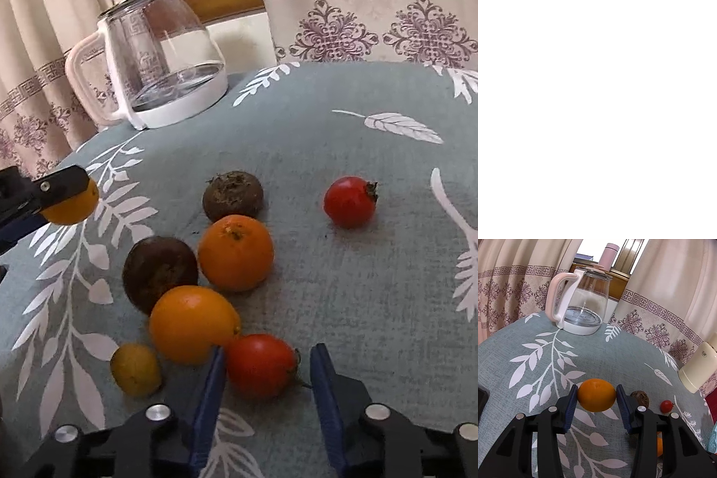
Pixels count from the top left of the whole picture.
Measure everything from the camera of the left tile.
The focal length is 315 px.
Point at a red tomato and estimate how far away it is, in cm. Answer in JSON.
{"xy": [260, 365], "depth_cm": 11.6}
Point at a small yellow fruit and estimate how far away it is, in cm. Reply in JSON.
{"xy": [136, 369], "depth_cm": 12.7}
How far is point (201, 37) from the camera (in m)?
0.315
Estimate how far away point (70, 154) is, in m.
0.380
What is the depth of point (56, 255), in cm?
23.2
